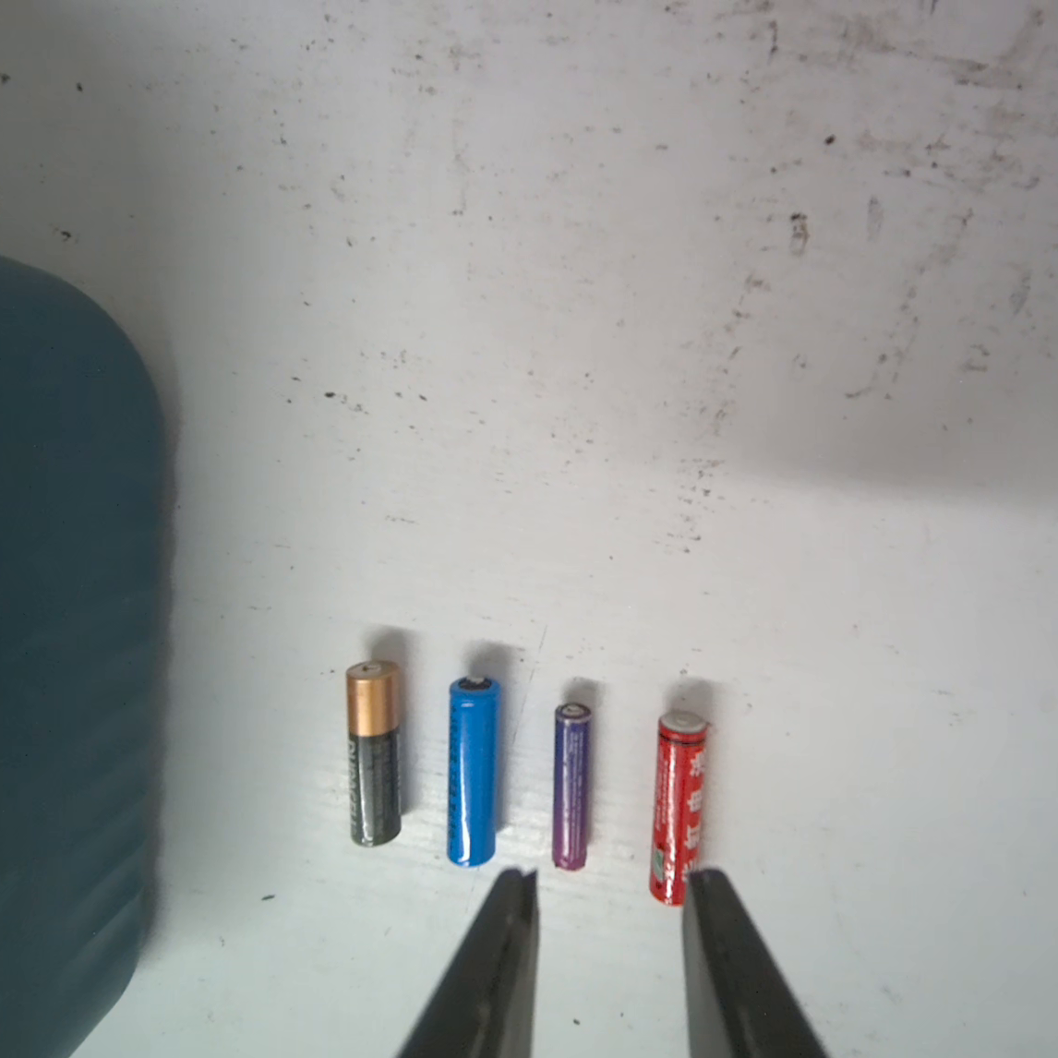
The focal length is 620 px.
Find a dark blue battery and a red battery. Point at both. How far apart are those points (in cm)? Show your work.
Dark blue battery: pixel (474, 751), depth ≈ 16.9 cm
Red battery: pixel (682, 732), depth ≈ 16.2 cm
Gap across the image ≈ 5.6 cm
Depth gap = 16.9 - 16.2 = 0.7 cm
Distance = sqrt(gap across the image^2 + depth gap^2) = sqrt(5.6^2 + 0.7^2) = 5.6 cm
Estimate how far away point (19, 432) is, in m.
0.13
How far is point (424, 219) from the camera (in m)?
0.16
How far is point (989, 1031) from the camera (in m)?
0.18
